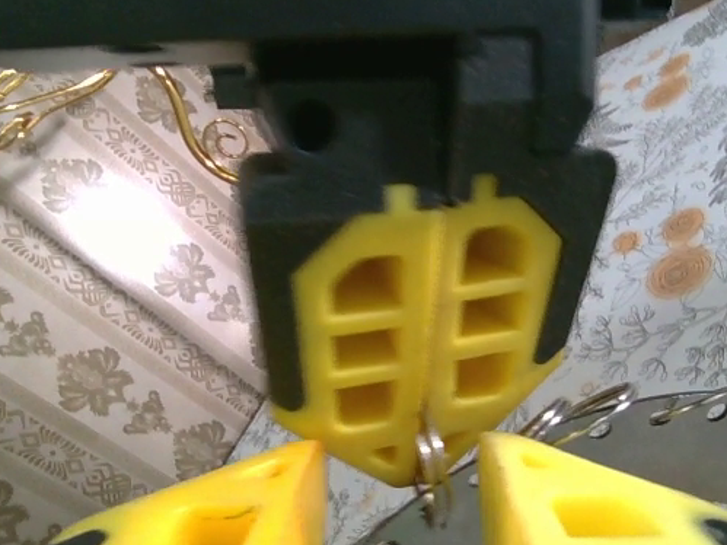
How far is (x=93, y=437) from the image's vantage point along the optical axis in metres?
0.563

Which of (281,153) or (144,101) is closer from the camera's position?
(281,153)

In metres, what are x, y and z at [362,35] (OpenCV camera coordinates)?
(0.000, -0.025, 0.059)

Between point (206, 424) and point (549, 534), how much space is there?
60.6 centimetres

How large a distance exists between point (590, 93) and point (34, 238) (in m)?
0.604

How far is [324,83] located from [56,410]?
58.3 cm

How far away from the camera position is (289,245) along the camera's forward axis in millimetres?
68

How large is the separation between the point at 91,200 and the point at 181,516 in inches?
23.20

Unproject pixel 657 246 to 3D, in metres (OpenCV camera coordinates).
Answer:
(0.190, -0.016, 0.356)

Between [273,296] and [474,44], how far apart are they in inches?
1.51

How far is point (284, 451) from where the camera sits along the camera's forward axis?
87 mm

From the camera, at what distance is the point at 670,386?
28.4cm

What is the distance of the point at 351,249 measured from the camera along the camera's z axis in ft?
0.232

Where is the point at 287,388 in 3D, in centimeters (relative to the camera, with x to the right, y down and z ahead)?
(-1.1, 1.7, 8.2)

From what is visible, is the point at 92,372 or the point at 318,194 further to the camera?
the point at 92,372

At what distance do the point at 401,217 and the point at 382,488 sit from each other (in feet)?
1.194

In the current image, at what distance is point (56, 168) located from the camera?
58.0cm

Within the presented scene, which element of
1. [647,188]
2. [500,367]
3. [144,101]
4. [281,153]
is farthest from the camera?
[144,101]

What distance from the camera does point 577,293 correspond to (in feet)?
0.277

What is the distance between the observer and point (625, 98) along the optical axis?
51.0cm

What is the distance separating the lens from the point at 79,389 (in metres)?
0.563

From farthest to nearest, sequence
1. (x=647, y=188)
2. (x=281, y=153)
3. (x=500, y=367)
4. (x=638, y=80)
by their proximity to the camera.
(x=638, y=80)
(x=647, y=188)
(x=500, y=367)
(x=281, y=153)

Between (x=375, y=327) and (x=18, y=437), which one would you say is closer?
(x=375, y=327)
